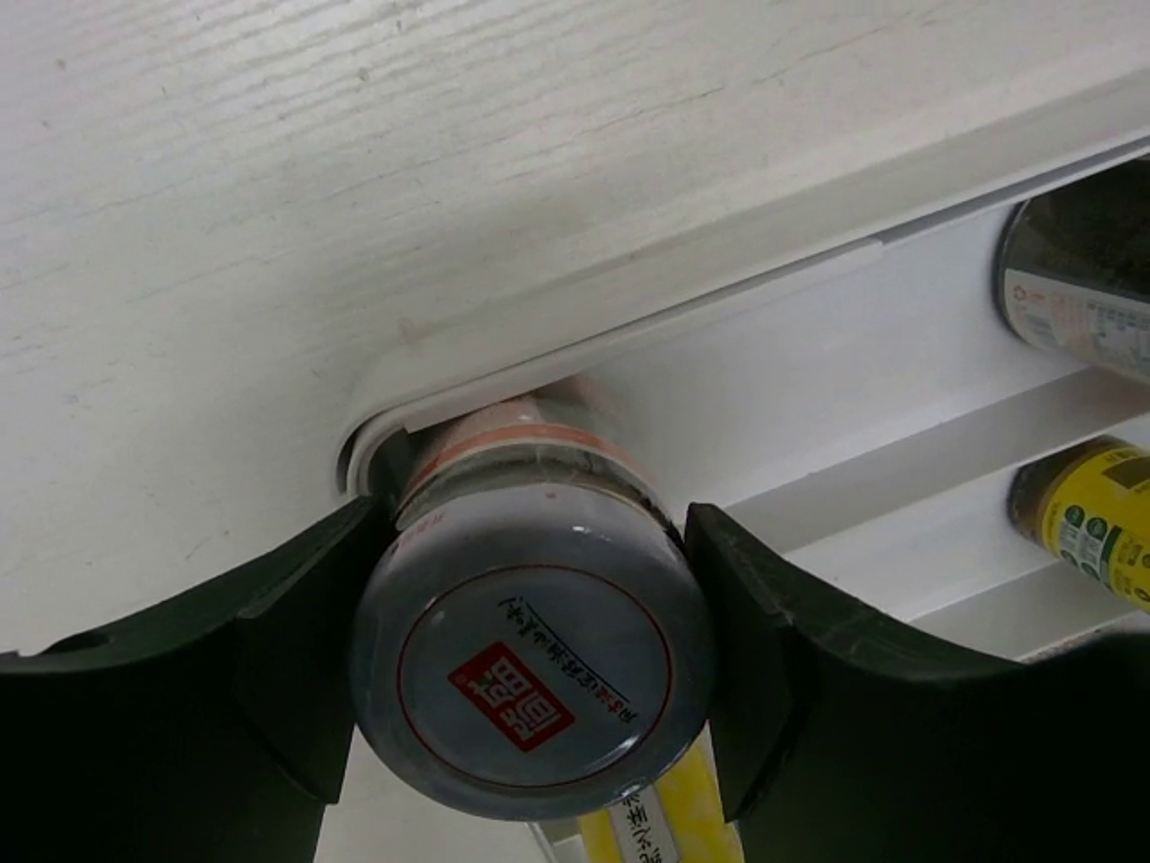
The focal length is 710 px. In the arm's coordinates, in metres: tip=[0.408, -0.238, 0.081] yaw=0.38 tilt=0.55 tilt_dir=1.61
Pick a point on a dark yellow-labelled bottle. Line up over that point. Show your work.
Dark yellow-labelled bottle: pixel (1080, 502)
Where the gripper would land: (536, 517)
Offset right in the image ≈ 0.179 m
Offset up in the image ≈ -0.031 m (measured in the arm's xy plane; from this camera angle, the point appears above the landing spot)
Image right, in the arm's axes = (cos(yaw), sin(yaw)) = (cos(0.38), sin(0.38)) = (0.929, 0.371)
Image up, in the arm's axes = (-sin(yaw), cos(yaw)) = (-0.371, 0.929)
Move = offset right × image right + offset up × image up = 0.179 × (0.929, 0.371) + (-0.031) × (-0.371, 0.929) = (0.178, 0.038) m
New position = tip + move = (0.408, -0.238) + (0.178, 0.038) = (0.586, -0.200) m
Length of the move = √(0.178² + 0.038²) = 0.182 m
Already lined up (within 0.02 m)? 0.182 ≥ 0.02, so no
